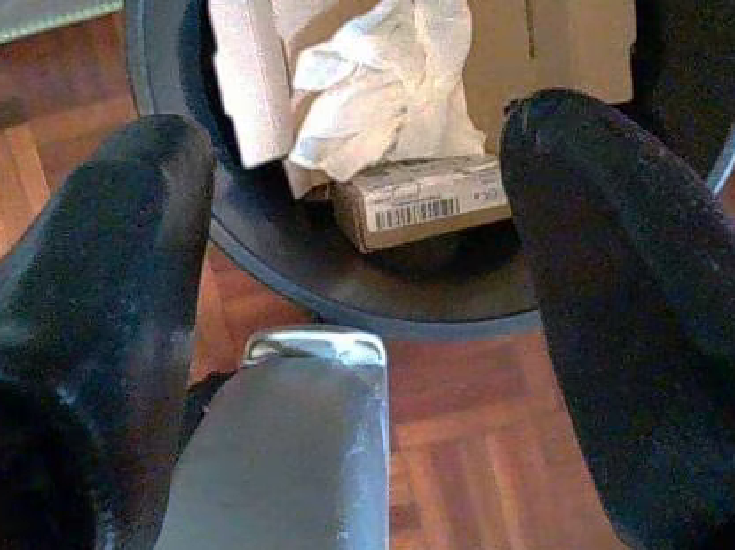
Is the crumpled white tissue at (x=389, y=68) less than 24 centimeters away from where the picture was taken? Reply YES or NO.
NO
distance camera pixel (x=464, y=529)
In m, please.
0.734 meters
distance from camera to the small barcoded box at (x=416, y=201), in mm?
483 millimeters
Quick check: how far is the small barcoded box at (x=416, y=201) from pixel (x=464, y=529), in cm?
40.0 centimeters
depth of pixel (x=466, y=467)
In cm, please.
72.3 centimeters
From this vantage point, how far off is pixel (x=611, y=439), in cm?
7.3 centimeters
